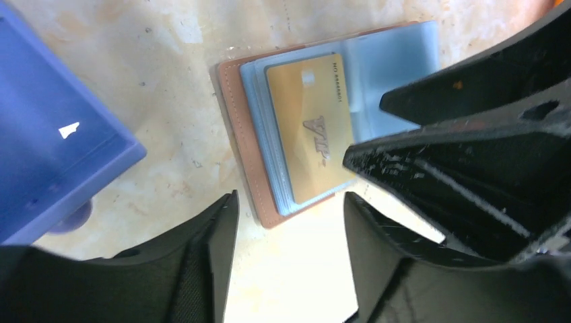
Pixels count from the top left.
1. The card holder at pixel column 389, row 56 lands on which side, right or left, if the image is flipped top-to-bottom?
right
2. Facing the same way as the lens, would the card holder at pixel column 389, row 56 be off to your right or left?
right
